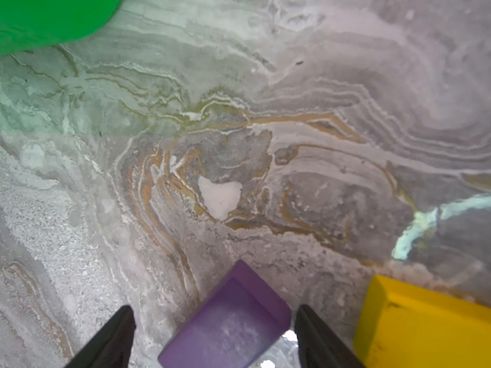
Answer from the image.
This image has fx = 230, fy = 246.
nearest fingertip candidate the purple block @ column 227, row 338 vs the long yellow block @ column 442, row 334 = purple block
